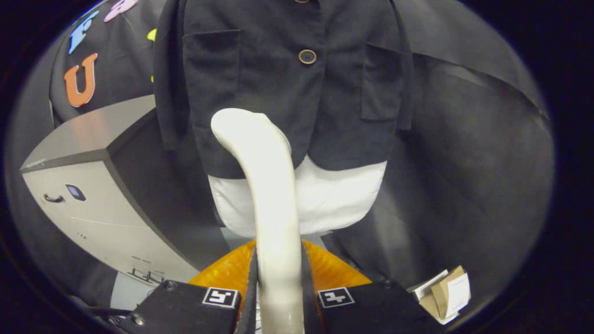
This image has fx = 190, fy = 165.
The estimated depth of the point at (413, 150) from the camera is 53.9 cm.
The additional distance from the camera to the point at (426, 160), beyond the point at (208, 283), is 42.8 cm.
The picture puts the point at (165, 103) at a depth of 22.3 cm.
From the camera's viewpoint, the closer of the point at (163, 93) and the point at (416, 173) is the point at (163, 93).
The camera sees the point at (403, 185) at a depth of 60.6 cm.
A string stretched from the point at (163, 93) to the point at (426, 160) would measure 70.6 cm.
The point at (165, 103) lies at a distance from the point at (416, 173) of about 71.7 cm.
